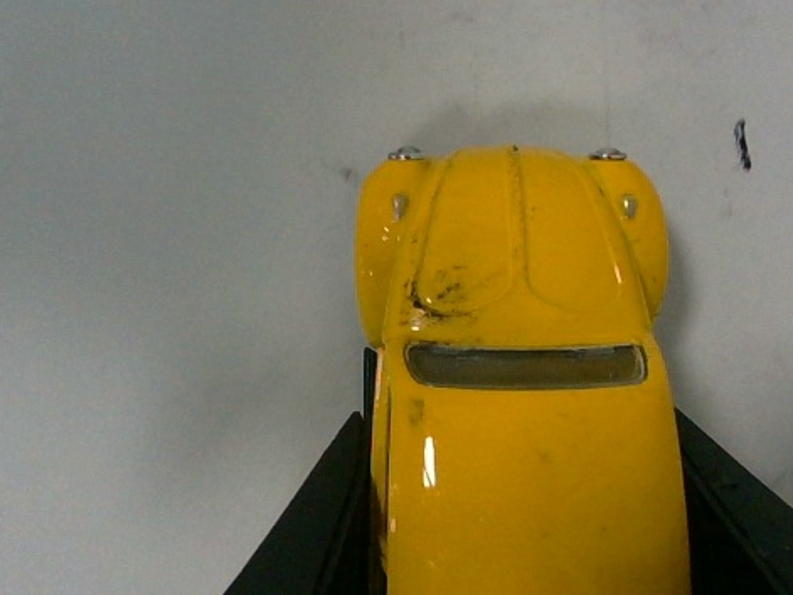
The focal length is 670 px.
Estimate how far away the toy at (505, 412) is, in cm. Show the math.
Real span ≈ 3.7 cm
Edge pixels: (370, 416), (671, 408)
Span in pixels = √((671 − 370)² + (416 − 408)²) = 301 px
Depth = focal length × real span ÷ span in pixels = 670 × 3.7 ÷ 301 = 8.2 cm
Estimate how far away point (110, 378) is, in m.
0.115
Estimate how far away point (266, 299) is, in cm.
11.8
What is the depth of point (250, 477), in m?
0.112
